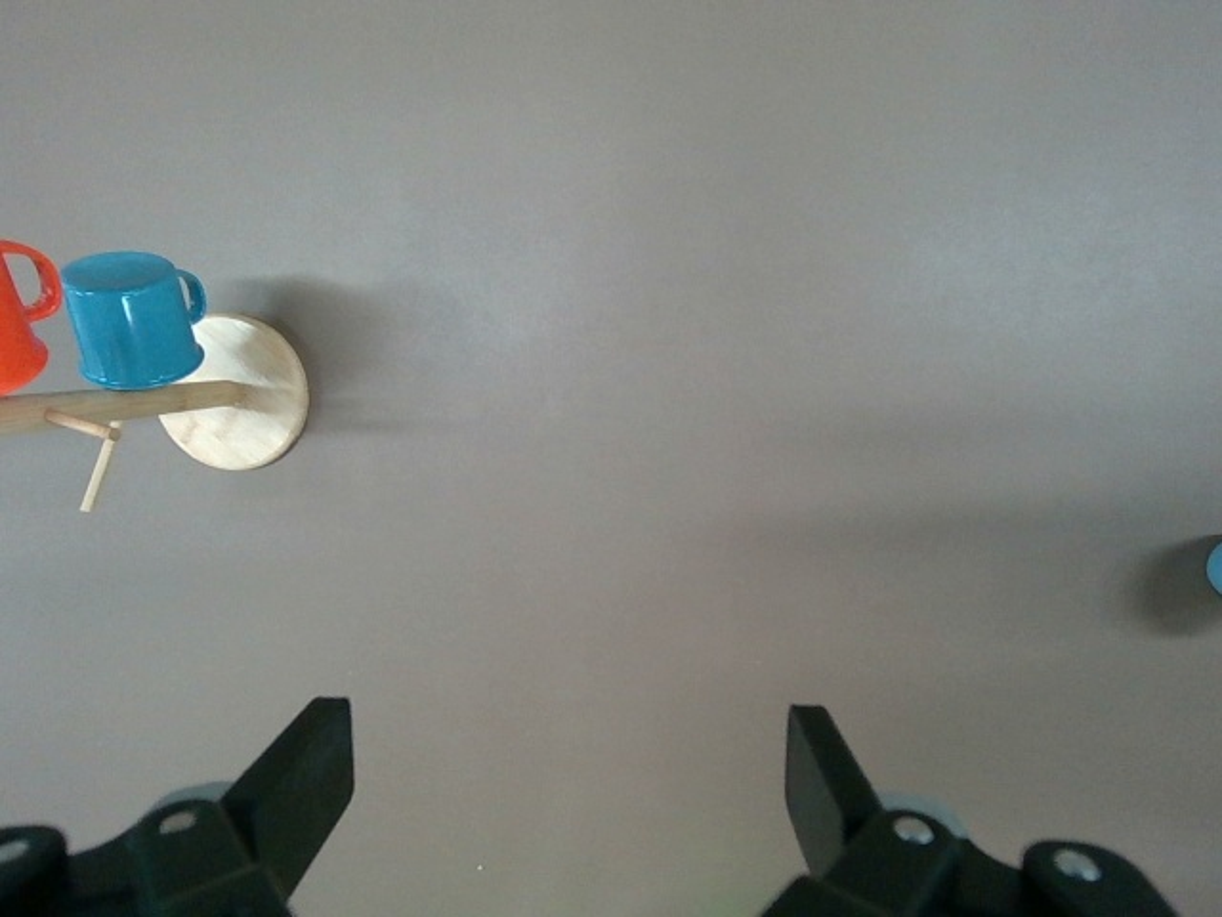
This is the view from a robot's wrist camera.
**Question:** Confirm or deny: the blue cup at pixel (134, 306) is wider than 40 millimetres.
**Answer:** yes

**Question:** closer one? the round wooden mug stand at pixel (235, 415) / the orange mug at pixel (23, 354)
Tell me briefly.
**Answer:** The orange mug, I think.

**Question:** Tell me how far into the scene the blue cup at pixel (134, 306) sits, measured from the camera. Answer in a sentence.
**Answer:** It's 463 millimetres away.

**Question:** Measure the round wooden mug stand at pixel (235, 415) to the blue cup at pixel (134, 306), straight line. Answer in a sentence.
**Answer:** That's roughly 166 millimetres.

